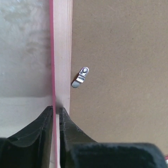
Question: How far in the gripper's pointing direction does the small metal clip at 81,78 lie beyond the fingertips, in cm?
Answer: 3.0 centimeters along the approach axis.

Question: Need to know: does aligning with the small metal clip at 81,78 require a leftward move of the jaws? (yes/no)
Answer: no

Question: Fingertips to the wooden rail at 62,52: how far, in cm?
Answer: Approximately 5.5 centimeters.

